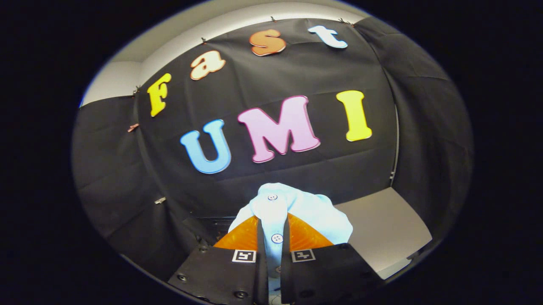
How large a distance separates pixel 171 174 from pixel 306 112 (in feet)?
3.270

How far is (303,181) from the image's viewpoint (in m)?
0.725

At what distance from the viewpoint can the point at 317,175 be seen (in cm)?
70.7

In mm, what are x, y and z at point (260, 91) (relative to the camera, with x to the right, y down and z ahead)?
(-74, -376, 606)

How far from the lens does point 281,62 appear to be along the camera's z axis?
21.38 inches

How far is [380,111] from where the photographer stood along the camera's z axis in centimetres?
55.1

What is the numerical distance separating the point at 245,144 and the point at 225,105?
26.0cm

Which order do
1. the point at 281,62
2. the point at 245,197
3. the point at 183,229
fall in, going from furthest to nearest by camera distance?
1. the point at 183,229
2. the point at 245,197
3. the point at 281,62

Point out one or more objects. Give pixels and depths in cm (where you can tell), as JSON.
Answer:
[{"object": "pale blue shirt", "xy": [292, 209], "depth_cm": 14.3}, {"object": "grey counter", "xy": [384, 233]}]

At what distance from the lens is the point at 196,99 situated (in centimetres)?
63.2

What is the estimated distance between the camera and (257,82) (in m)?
0.592

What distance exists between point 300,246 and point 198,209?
3.506ft

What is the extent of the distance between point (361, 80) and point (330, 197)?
0.780 meters

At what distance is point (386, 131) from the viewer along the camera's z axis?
1.912 ft

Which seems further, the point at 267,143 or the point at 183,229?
the point at 183,229

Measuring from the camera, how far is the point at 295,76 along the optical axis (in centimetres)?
56.3

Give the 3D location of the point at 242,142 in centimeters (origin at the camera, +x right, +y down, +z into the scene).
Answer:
(-17.0, -9.1, 69.2)

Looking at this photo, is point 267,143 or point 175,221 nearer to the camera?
point 267,143
